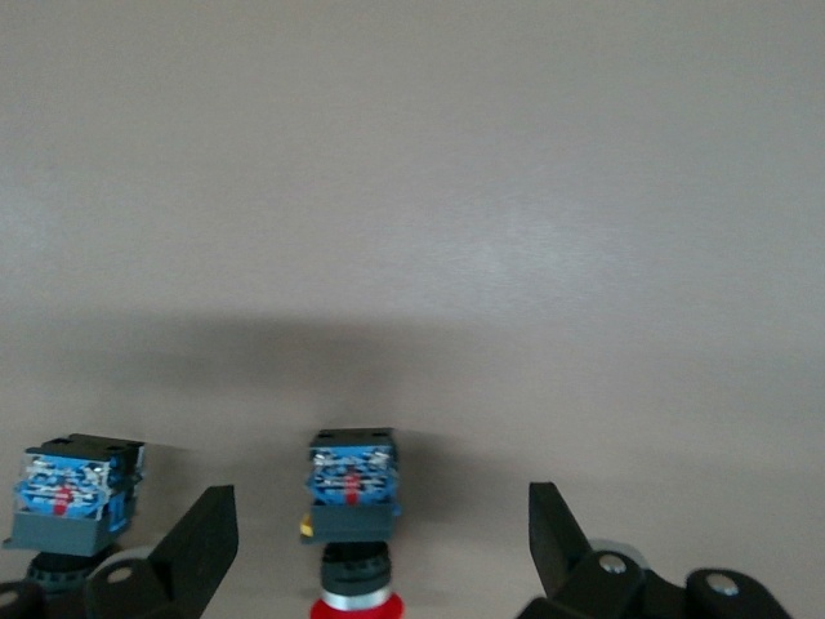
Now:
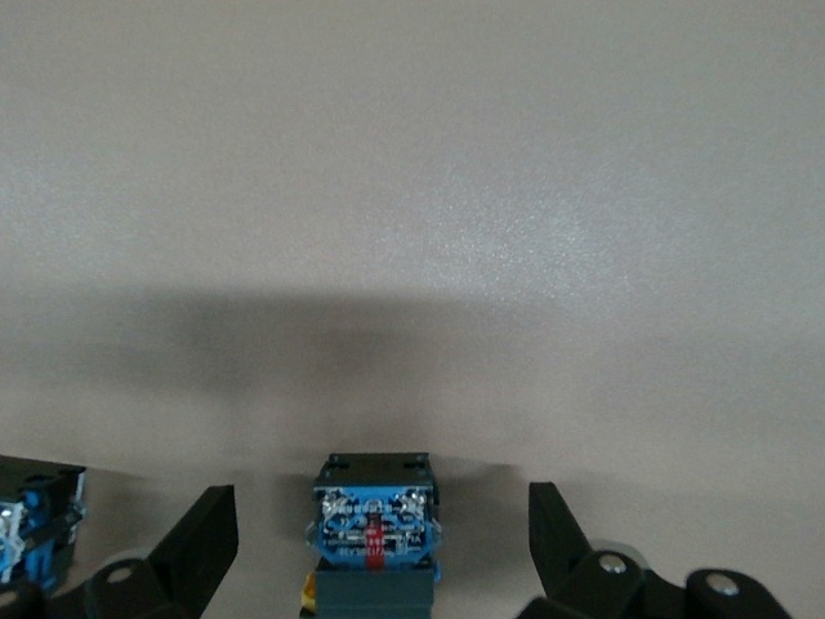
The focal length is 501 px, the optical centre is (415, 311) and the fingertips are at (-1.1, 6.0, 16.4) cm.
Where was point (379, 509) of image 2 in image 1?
[354, 462]
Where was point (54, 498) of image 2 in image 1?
[127, 461]
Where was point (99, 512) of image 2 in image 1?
[154, 475]
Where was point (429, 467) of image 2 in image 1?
[392, 435]
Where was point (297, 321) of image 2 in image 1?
[295, 334]
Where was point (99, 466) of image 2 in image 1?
[154, 441]
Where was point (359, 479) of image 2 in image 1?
[340, 442]
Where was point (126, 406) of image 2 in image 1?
[173, 397]
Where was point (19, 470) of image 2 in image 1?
[100, 443]
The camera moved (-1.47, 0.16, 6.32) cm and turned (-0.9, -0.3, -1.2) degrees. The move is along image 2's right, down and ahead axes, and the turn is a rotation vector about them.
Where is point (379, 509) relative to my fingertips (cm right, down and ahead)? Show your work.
Match in image 1: (354, 462)
Lens distortion: small
Without the rotation = (354, 462) rotated by (0.9, 0.3, 1.2) degrees = (354, 452)
Parallax in y = 452 − 509 = -57 px
Pixels from centre = 452 − 311 = 141 px
Depth = (focal length × move down − pixels from centre × move ahead) ÷ parallax = (501 × 0.16 − 141 × 6.32) ÷ (-57) = (80.16 − 891.12) ÷ (-57) = -810.96 ÷ (-57) = 14.2 cm
Right of the camera = (x − centre x) × depth ÷ focal length = (379 − 415) × 14.2 ÷ 501 = -1.0 cm
Down from the camera = (y − centre y) × depth ÷ focal length = (509 − 311) × 14.2 ÷ 501 = 5.6 cm
From the fingertips = (right, down, depth) − fingertips = (-1.0, 5.6, 14.2) − (-1.1, 6.0, 16.4) = (0.1, -0.4, -2.2) cm
Between the fingers? yes
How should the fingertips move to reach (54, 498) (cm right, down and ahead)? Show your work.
Match in image 1: (127, 461)
Lens distortion: small
Without the rotation = (127, 461) rotated by (0.9, 0.3, 1.2) degrees = (129, 446)
Parallax in x = 129 − 54 = 75 px
Pixels from centre = 129 − 415 = -286 px
Depth = (focal length × move right − pixels from centre × move ahead) ÷ parallax = (501 × (-1.47) − (-286) × 6.32) ÷ 75 = (-736.47 − (-1807.52)) ÷ 75 = 1071.05 ÷ 75 = 14.3 cm
Right of the camera = (x − centre x) × depth ÷ focal length = (54 − 415) × 14.3 ÷ 501 = -10.3 cm
Down from the camera = (y − centre y) × depth ÷ focal length = (498 − 311) × 14.3 ÷ 501 = 5.3 cm
From the fingertips = (right, down, depth) − fingertips = (-10.3, 5.3, 14.3) − (-1.1, 6.0, 16.4) = (-9.2, -0.7, -2.1) cm
Between the fingers? no
